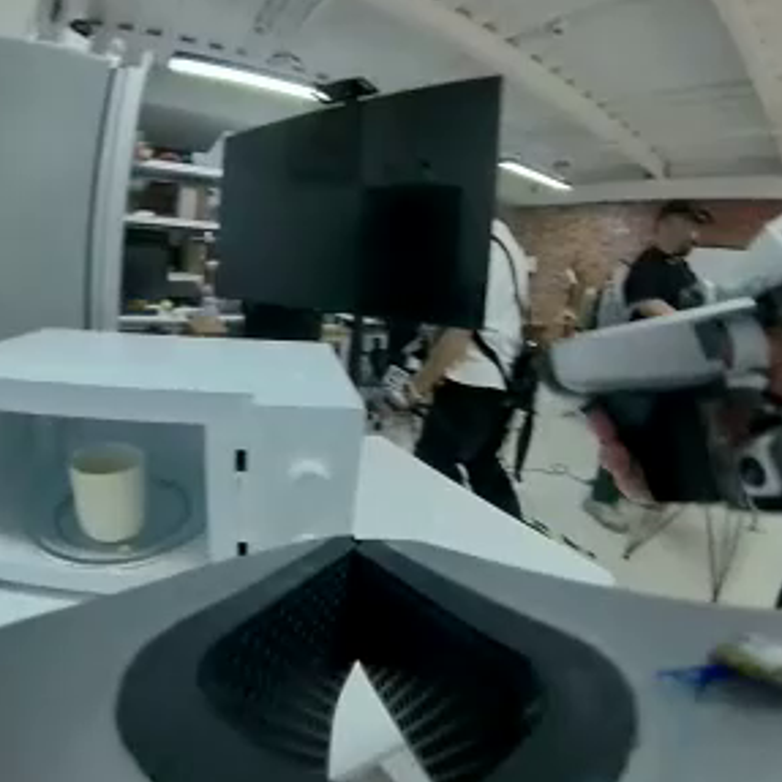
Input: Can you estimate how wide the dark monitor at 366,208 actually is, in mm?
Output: 723 millimeters
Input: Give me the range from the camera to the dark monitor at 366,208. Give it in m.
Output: 1.289 meters
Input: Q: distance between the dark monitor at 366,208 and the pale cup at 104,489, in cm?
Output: 110.2 centimeters
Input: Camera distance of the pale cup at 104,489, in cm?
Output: 37.5 centimeters
